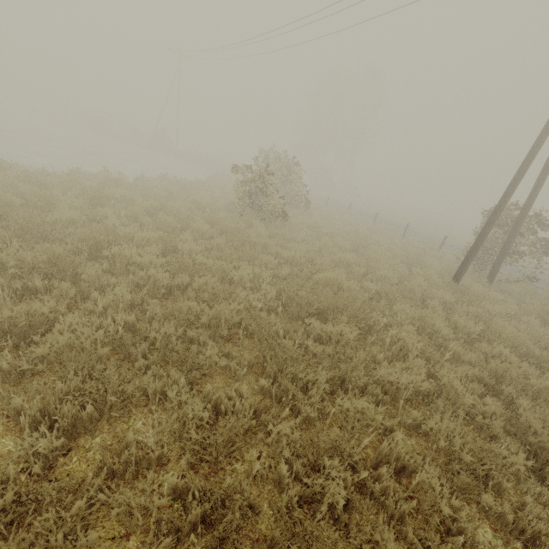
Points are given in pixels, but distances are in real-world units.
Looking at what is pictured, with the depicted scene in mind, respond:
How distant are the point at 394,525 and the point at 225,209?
1238 cm

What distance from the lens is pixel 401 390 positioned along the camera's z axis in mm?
4086

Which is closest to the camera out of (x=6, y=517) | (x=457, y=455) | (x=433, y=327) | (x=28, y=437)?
(x=6, y=517)

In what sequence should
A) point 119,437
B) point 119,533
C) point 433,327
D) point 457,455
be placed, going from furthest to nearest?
point 433,327 > point 457,455 > point 119,437 > point 119,533

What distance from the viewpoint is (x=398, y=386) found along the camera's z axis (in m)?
4.15

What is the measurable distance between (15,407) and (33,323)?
4.00 feet

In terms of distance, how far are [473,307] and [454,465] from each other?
576cm

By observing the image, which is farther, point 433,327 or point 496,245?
point 496,245

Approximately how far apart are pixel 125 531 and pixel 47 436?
1.05m

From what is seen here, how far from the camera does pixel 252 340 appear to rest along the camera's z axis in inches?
192

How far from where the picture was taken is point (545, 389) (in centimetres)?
484

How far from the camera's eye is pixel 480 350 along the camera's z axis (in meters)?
6.02

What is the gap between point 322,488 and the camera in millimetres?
2699

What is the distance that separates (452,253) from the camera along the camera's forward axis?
17016 millimetres

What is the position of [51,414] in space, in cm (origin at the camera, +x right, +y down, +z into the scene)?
(-216, 136, 266)

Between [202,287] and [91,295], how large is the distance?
5.91ft

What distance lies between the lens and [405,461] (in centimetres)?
308

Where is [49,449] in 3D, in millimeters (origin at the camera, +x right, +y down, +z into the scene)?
(-1972, 1529, 2404)

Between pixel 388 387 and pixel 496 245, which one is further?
pixel 496 245

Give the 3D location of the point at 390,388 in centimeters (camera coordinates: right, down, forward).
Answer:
(174, 170, 410)

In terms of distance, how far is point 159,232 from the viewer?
741 centimetres
